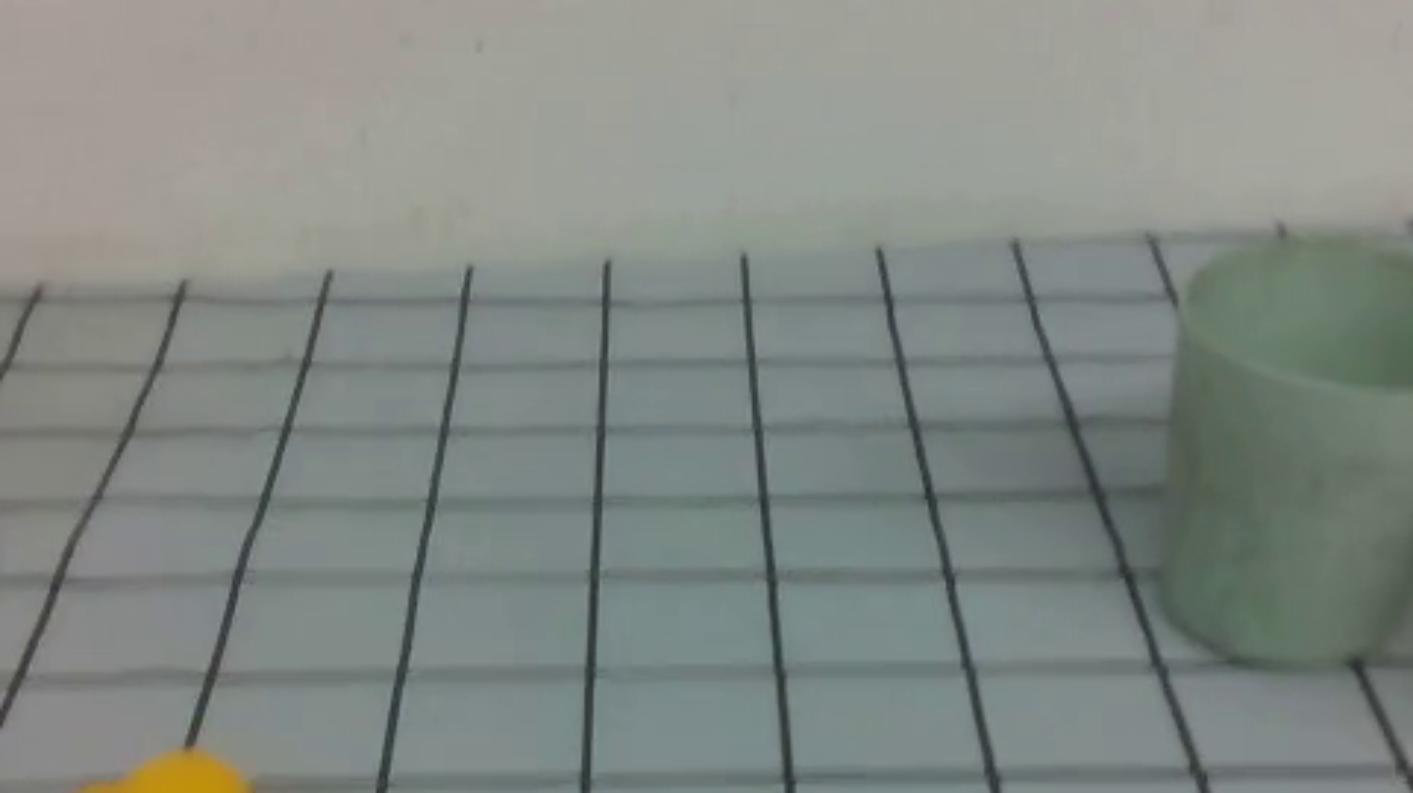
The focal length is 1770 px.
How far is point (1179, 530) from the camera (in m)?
0.417
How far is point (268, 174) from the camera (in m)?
0.547
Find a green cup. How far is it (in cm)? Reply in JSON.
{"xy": [1332, 450], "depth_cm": 37.4}
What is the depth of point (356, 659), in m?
0.422
